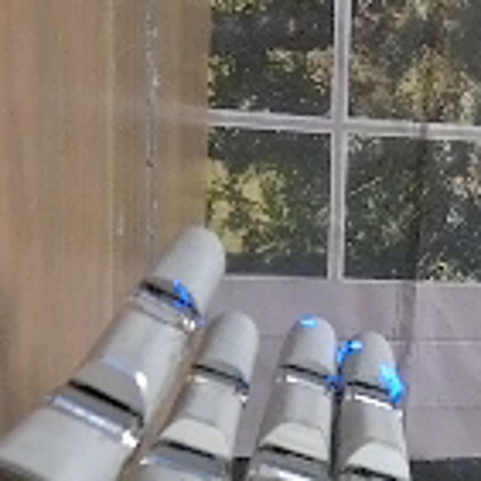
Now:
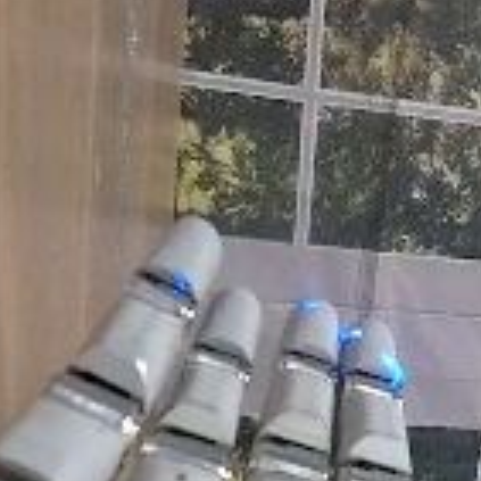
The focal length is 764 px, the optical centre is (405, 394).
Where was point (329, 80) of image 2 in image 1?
[357, 109]
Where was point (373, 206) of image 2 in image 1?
[408, 234]
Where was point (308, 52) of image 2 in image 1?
[335, 82]
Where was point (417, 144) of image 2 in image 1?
[451, 168]
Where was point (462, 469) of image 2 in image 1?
out of view
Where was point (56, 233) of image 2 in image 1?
[75, 296]
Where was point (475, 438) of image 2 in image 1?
out of view
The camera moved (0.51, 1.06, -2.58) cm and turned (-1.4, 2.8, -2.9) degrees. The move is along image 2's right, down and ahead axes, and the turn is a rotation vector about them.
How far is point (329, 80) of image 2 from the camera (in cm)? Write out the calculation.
In image 1: (357, 109)
Lens distortion: small, but non-square pixels can throw off triangulation
Estimated depth ≈ 61.8 cm
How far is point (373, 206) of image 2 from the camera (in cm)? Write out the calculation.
In image 1: (408, 234)
Lens distortion: small, but non-square pixels can throw off triangulation
Estimated depth ≈ 65.4 cm
